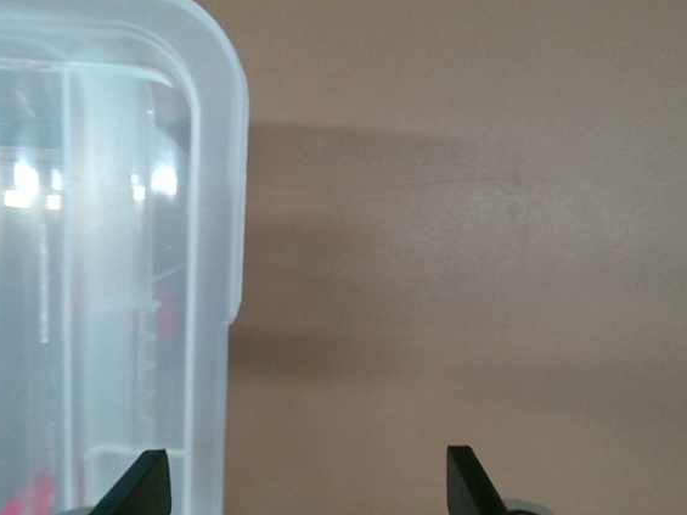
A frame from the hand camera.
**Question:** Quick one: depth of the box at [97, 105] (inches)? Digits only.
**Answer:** 10.8

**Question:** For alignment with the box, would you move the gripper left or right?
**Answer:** left

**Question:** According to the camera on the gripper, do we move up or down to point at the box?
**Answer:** up

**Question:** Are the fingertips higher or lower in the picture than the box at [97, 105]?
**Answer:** lower

